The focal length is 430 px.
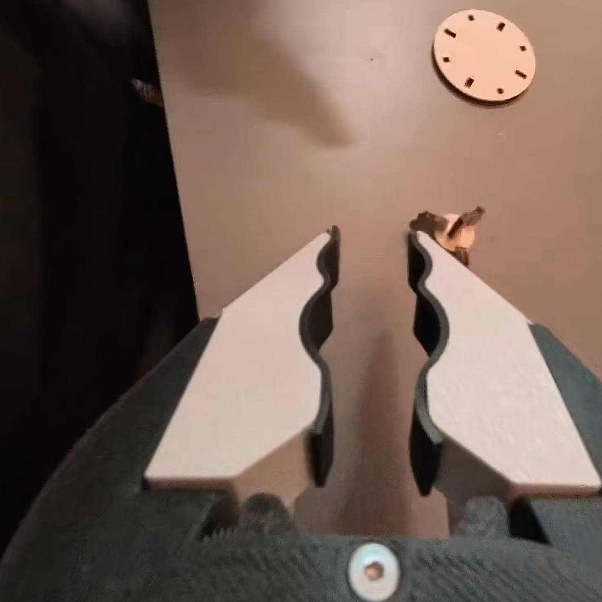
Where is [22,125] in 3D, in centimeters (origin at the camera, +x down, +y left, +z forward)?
(-6.4, 9.7, 17.2)

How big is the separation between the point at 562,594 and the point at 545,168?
0.631ft

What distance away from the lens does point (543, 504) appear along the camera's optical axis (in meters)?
0.06

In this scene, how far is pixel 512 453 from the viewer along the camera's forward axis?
0.06m

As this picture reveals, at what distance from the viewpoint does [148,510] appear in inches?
2.61

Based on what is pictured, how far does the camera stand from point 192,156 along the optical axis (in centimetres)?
18.8

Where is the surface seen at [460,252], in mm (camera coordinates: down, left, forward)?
(-21, -69, 175)

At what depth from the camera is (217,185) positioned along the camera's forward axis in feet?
0.61

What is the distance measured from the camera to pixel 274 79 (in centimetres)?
19.5

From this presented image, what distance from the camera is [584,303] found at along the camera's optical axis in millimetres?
174

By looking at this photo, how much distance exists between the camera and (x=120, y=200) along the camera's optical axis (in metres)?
0.18

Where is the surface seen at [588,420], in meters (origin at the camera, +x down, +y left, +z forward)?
(0.020, -0.048, 0.066)

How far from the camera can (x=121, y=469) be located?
7.2 cm
